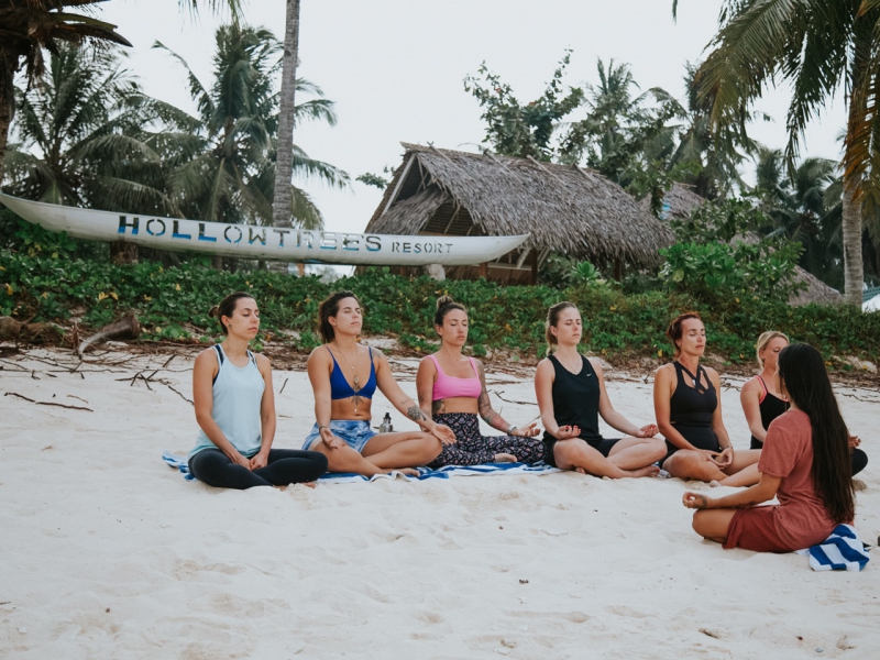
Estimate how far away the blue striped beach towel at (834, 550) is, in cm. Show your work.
Edges: (808, 551), (868, 551)
Physical span ≈ 23.4 cm
Span in pixels = 868 − 808 = 60 px
Focal length ≈ 800 px
Depth = focal length × physical span ÷ span in pixels = 800 × 23.4 ÷ 60 = 312.0 cm
